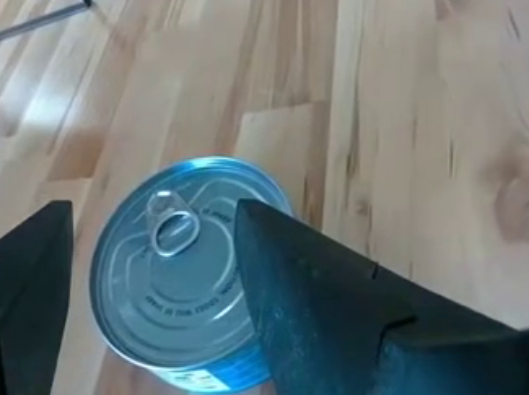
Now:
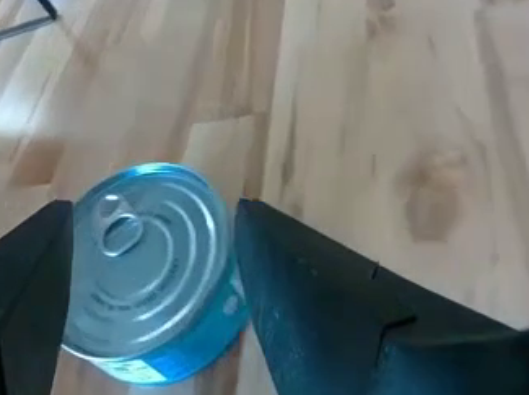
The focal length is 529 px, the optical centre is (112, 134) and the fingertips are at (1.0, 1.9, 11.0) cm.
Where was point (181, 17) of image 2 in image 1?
[225, 0]
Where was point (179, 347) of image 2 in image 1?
[246, 356]
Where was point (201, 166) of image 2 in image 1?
[257, 159]
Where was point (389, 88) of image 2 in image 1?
[466, 72]
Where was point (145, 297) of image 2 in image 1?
[207, 301]
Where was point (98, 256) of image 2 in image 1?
[151, 255]
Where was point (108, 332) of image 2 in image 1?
[166, 338]
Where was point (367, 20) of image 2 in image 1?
out of view
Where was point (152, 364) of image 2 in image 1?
[216, 374]
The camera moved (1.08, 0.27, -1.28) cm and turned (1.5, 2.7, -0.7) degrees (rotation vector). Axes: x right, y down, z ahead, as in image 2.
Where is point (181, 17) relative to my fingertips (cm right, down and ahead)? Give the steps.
Match in image 1: (225, 0)
Lens distortion: small
Without the rotation = (225, 0) rotated by (-1.5, -2.7, 0.7) degrees = (200, 17)
Parallax in x = 200 − 181 = 19 px
Pixels from centre = 200 − 112 = 88 px
Depth = (focal length × move right − pixels from centre × move ahead) ÷ parallax = (529 × 1.08 − 88 × (-1.28)) ÷ 19 = (571.32 − (-112.64)) ÷ 19 = 683.96 ÷ 19 = 36.0 cm
Right of the camera = (x − centre x) × depth ÷ focal length = (181 − 112) × 36.0 ÷ 529 = 4.7 cm
Down from the camera = (y − centre y) × depth ÷ focal length = (17 − 134) × 36.0 ÷ 529 = -8.0 cm
Offset = (right, down, depth) − fingertips = (4.7, -8.0, 36.0) − (1.0, 1.9, 11.0) = (3.7, -9.9, 25.0) cm
Would closing now pinch that exact spot? no
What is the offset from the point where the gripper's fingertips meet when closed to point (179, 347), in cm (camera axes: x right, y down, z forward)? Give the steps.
Match in image 1: (246, 356)
Lens distortion: small
Without the rotation = (246, 356) rotated by (-1.5, -2.7, 0.7) degrees = (218, 371)
Parallax in x = 218 − 179 = 39 px
Pixels from centre = 218 − 112 = 106 px
Depth = (focal length × move right − pixels from centre × move ahead) ÷ parallax = (529 × 1.08 − 106 × (-1.28)) ÷ 39 = (571.32 − (-135.68)) ÷ 39 = 707 ÷ 39 = 18.1 cm
Right of the camera = (x − centre x) × depth ÷ focal length = (179 − 112) × 18.1 ÷ 529 = 2.3 cm
Down from the camera = (y − centre y) × depth ÷ focal length = (347 − 134) × 18.1 ÷ 529 = 7.3 cm
Offset = (right, down, depth) − fingertips = (2.3, 7.3, 18.1) − (1.0, 1.9, 11.0) = (1.3, 5.4, 7.1) cm
Would closing now pinch that exact spot? no
